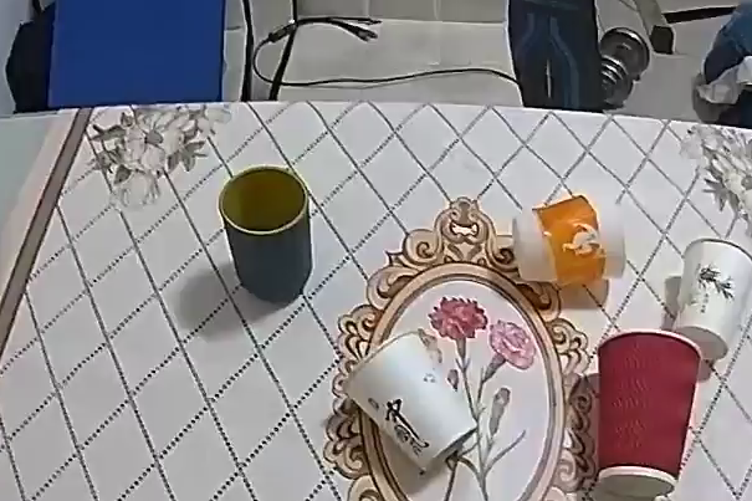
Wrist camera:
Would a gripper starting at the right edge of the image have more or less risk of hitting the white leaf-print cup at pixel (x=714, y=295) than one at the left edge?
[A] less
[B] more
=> B
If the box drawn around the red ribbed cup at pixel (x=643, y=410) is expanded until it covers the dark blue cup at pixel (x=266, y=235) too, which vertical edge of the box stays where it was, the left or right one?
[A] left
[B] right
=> B
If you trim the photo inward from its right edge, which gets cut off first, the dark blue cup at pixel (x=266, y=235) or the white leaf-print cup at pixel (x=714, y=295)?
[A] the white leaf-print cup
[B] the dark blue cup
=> A
